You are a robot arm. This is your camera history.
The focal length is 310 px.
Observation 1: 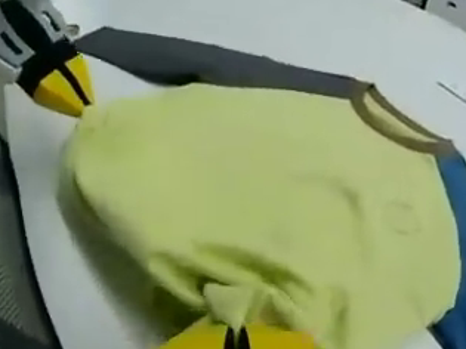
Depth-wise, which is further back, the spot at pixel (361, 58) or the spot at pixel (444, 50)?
The spot at pixel (444, 50)
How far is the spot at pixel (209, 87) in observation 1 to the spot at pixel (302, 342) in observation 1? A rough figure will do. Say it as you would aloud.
Twenty-nine centimetres
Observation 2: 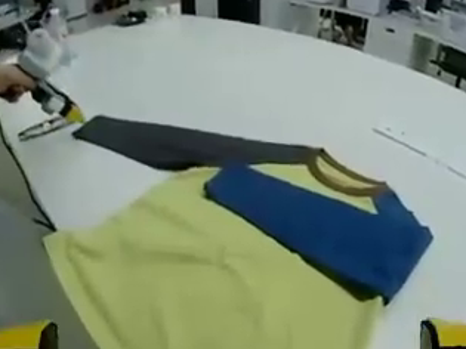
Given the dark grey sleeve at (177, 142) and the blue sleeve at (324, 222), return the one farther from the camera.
The dark grey sleeve
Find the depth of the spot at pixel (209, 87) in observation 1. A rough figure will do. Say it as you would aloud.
Thirty-three centimetres
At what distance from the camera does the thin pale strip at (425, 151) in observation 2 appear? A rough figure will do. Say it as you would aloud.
Fifty-four centimetres
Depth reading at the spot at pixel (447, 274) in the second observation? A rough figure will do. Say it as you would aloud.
Thirty-two centimetres
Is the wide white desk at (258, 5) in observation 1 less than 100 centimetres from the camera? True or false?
True
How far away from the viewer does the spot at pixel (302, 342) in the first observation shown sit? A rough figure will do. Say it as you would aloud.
Nine centimetres
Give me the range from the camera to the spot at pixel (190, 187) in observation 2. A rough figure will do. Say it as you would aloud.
Forty-five centimetres
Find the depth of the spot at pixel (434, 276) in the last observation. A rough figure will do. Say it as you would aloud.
Thirty-two centimetres
